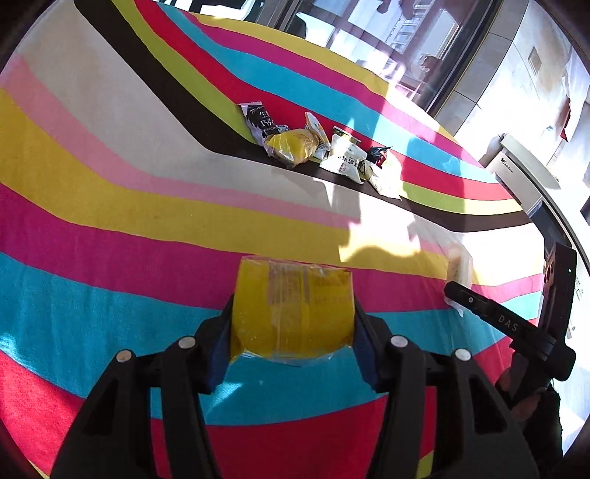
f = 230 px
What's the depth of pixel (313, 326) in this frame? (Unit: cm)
9.4 cm.

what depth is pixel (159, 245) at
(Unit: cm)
13.1 cm.

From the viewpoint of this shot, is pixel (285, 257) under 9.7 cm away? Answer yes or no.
No.

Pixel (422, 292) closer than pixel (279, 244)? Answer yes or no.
No.

